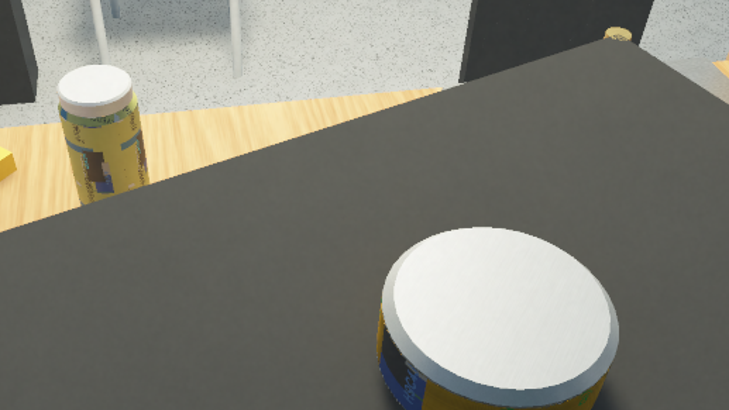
The jar at column 102, row 131 is at a depth of 0.671m.
In this photo, of the can at column 495, row 338 and the surface at column 105, row 119, the more distant one is the surface at column 105, row 119.
Along the camera's viewing axis, the surface at column 158, row 152 is 0.837m out.
The surface at column 131, row 64 appears at a camera distance of 2.486m.
Measured from the camera, the surface at column 678, row 141 is 0.439m away.
The photo places the surface at column 685, row 178 at a depth of 0.416m.
distance from the jar at column 102, row 131 to the can at column 495, row 338 is roughly 0.477m
From the lens, the surface at column 7, row 96 is about 2.275m away.
